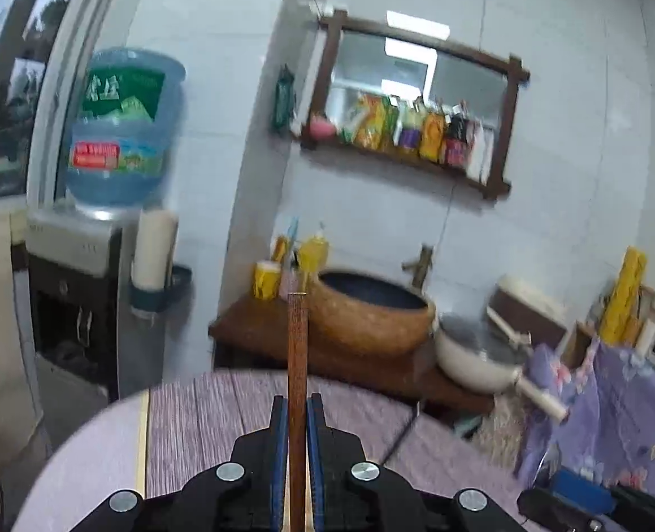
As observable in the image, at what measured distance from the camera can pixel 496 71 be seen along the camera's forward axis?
3.370 ft

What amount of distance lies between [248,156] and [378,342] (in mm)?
579

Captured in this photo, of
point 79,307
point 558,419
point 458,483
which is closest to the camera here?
point 458,483

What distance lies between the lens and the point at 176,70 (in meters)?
0.678

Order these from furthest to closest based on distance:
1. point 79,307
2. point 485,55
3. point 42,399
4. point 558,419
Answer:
point 485,55, point 42,399, point 79,307, point 558,419

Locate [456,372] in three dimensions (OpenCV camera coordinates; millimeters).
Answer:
(338, 264, 823)

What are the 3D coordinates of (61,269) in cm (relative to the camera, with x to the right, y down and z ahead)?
(-60.9, -1.5, 63.1)

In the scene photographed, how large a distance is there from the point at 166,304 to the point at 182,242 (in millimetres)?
214

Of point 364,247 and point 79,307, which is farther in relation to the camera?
point 364,247

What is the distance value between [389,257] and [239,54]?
32.43 inches

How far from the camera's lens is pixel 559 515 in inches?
4.14

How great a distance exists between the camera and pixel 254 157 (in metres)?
0.891

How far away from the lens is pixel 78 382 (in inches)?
26.92

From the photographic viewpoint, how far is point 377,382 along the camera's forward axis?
798mm

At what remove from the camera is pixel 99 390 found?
681mm

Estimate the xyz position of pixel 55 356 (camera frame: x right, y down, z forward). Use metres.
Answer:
(-0.757, 0.225, 0.721)

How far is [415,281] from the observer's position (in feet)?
3.736

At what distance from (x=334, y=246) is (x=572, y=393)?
92.2cm

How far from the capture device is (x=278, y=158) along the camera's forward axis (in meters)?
1.093

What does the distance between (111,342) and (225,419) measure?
38.7cm

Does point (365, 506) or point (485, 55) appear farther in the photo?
point (485, 55)

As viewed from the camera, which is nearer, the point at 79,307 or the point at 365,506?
the point at 365,506

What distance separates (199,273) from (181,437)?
0.531 metres
